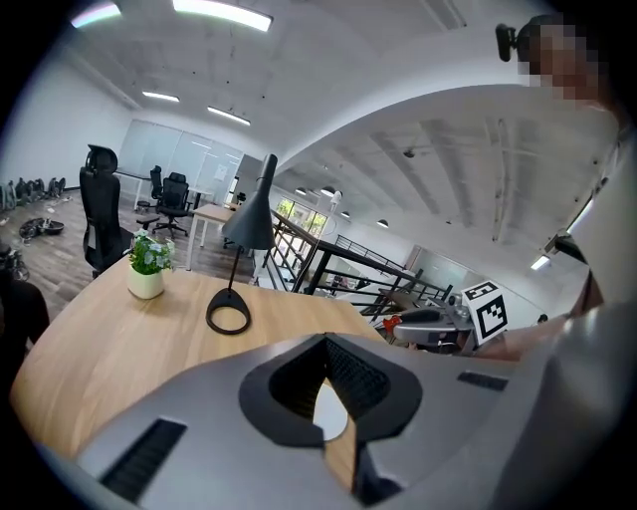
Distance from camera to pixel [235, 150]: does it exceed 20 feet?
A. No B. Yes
A
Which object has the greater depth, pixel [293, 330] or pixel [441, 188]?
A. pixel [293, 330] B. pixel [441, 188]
B
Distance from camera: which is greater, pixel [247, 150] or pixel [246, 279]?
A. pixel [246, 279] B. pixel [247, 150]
B
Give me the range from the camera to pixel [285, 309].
2 feet.
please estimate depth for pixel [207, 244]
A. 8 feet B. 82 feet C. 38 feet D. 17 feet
A
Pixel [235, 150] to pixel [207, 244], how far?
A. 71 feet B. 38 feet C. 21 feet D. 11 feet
D
